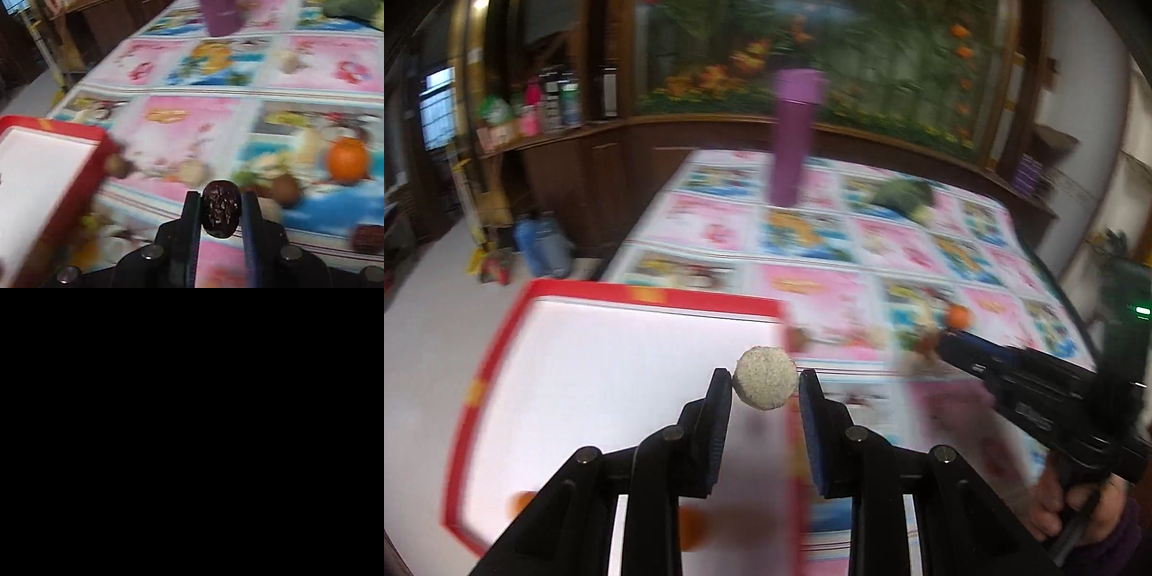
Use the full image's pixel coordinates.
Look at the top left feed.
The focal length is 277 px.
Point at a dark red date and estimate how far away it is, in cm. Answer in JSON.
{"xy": [221, 208], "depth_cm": 11.8}
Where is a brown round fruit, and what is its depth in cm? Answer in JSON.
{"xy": [287, 188], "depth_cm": 16.9}
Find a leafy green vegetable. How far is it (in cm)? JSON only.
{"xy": [366, 2], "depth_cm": 31.4}
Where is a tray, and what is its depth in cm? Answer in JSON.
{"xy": [43, 182], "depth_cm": 25.4}
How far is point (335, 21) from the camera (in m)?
0.371
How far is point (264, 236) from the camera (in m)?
0.087
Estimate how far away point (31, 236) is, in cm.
20.5
